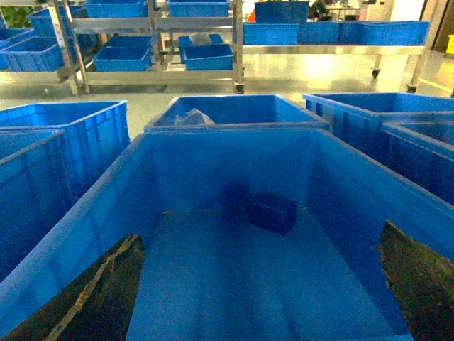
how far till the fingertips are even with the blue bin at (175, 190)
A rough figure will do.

0.37 m.

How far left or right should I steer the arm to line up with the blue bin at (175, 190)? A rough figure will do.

0.11 m left.

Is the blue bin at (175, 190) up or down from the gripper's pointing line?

Down.

